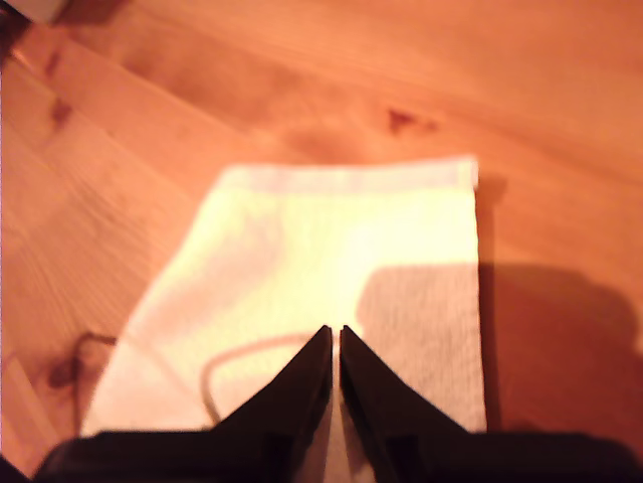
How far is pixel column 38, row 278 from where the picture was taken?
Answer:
Pixel column 38, row 278 sits 11.7 inches from the camera.
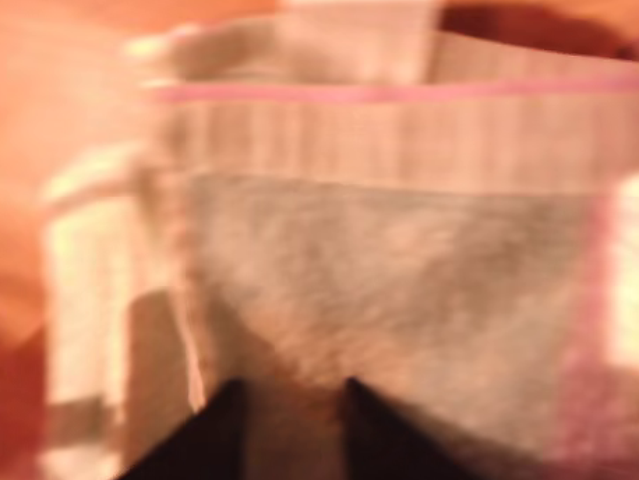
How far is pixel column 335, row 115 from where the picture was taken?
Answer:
Pixel column 335, row 115 sits 5.0 inches from the camera.
